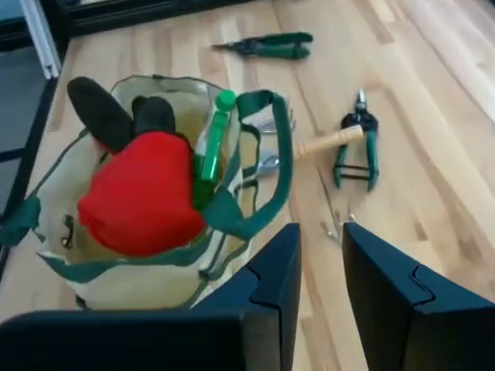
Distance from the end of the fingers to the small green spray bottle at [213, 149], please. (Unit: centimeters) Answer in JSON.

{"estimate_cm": 17.9}

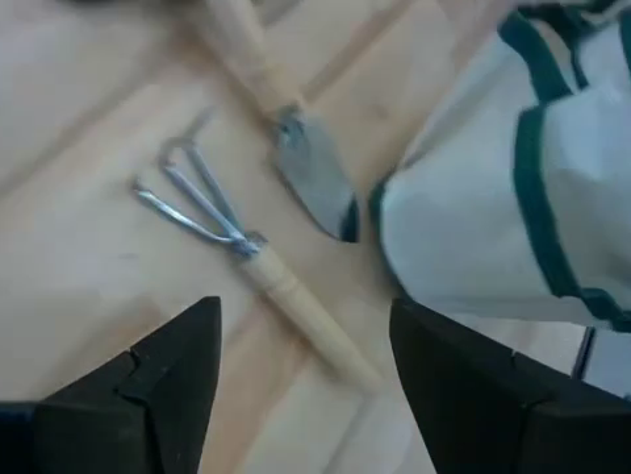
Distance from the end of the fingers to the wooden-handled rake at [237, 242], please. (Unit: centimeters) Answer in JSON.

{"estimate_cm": 8.4}

